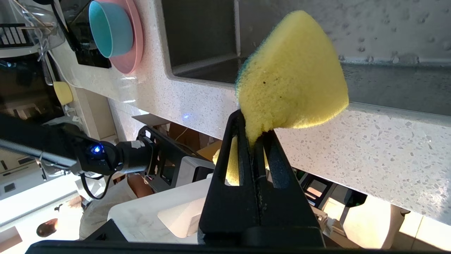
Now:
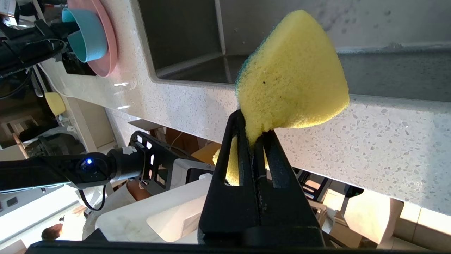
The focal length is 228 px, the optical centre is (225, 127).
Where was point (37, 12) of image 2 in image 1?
[54, 2]
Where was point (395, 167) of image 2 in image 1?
[414, 179]
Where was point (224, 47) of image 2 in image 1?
[240, 49]
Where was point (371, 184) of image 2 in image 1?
[387, 195]
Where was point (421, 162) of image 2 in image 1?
[442, 176]
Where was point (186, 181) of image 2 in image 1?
[193, 179]
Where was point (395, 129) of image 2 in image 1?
[418, 142]
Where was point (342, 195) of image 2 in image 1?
[342, 205]
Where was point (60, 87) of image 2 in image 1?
[69, 77]
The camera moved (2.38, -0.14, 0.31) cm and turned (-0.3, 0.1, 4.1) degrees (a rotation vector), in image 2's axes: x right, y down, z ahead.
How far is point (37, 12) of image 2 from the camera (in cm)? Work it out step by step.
Same point in image 1: (54, 2)
Lens distortion: small
Without the rotation = (54, 2) rotated by (0.3, -0.1, -4.1) degrees = (44, 13)
Parallax in x = 44 - 37 = 7 px, too small to triangulate
Depth ≈ 80.7 cm
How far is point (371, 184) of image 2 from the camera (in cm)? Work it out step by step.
Same point in image 1: (387, 195)
Lens distortion: small
Without the rotation = (387, 195) rotated by (0.3, -0.1, -4.1) degrees = (391, 182)
Parallax in x = 391 - 371 = 20 px
Pixels from centre = 391 - 225 = 166 px
Depth = (focal length × move right - pixels from centre × move ahead) / parallax = (228 × 2.38 - 166 × 0.31) / 20 = (542.64 - 51.46) / 20 = 491.18 / 20 = 24.6 cm
